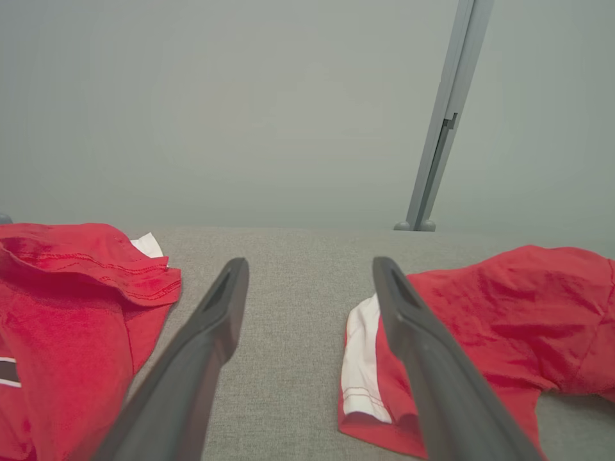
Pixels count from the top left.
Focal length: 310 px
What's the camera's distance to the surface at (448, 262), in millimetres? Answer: 396 mm
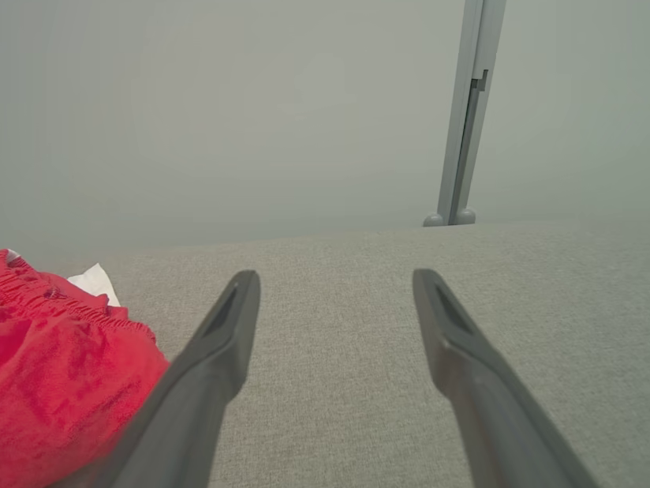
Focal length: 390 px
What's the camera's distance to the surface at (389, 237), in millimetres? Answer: 435 mm
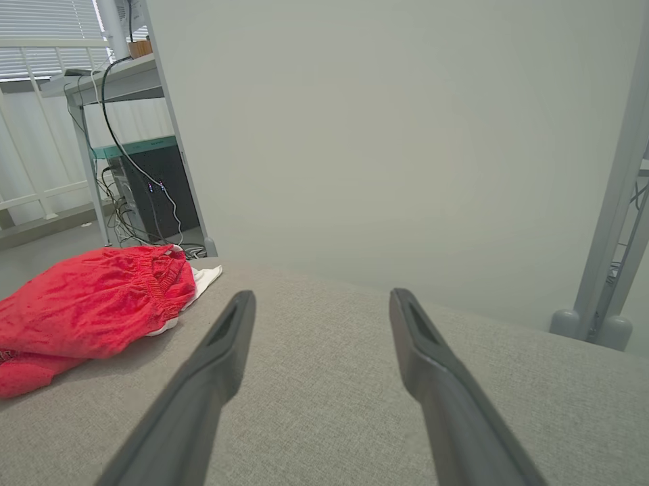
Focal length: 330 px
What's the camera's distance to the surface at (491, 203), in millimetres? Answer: 568 mm
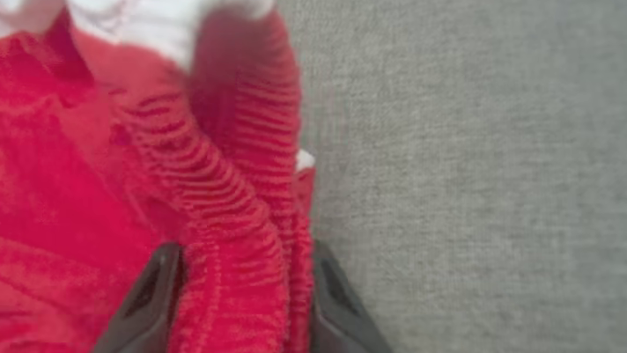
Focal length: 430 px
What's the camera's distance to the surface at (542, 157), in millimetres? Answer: 93 mm
